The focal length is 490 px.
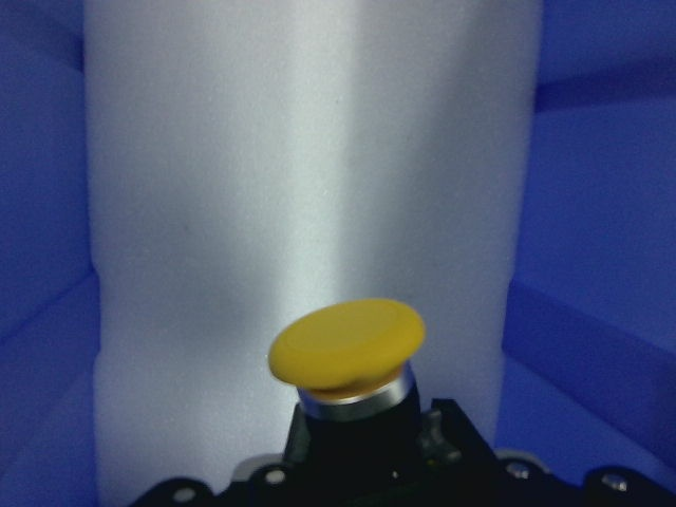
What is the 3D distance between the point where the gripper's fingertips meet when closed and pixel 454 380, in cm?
7.7

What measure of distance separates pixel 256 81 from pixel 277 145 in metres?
0.025

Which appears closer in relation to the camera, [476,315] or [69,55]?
[69,55]

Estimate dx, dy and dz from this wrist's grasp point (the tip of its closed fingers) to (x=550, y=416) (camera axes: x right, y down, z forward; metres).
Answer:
(0.070, 0.006, 0.030)

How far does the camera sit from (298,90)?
0.625 feet

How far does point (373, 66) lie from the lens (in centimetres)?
19.4

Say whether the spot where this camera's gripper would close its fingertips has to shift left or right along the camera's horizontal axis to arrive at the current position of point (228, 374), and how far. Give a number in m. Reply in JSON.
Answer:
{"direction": "left", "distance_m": 0.059}

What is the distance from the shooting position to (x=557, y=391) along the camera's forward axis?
0.610 feet

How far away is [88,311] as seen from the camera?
7.19 inches

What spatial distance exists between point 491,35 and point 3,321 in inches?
7.76

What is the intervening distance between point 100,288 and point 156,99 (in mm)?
76

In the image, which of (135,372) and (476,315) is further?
(476,315)

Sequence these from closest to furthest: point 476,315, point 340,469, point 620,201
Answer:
1. point 340,469
2. point 620,201
3. point 476,315

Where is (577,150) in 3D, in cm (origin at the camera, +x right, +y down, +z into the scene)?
(8.7, -3.8, 18.1)

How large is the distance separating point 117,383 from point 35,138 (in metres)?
0.105

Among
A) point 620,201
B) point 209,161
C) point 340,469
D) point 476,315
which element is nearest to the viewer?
point 340,469

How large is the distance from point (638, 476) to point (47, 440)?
16.7 cm

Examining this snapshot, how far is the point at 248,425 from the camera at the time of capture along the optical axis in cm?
21.4

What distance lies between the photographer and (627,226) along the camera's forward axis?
0.157 meters

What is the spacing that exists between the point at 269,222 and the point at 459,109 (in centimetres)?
9.1

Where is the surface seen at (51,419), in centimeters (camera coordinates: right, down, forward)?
(-9.3, 5.3, 15.7)

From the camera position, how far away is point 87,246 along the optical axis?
18.4 cm

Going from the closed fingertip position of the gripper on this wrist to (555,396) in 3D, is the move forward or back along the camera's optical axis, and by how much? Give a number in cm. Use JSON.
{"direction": "forward", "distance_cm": 2.7}

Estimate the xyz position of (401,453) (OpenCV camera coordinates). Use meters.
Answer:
(0.015, 0.050, 0.122)

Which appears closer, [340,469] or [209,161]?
[340,469]

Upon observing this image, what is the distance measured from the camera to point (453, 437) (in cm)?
13.1

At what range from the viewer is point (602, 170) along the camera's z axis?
16.8 cm
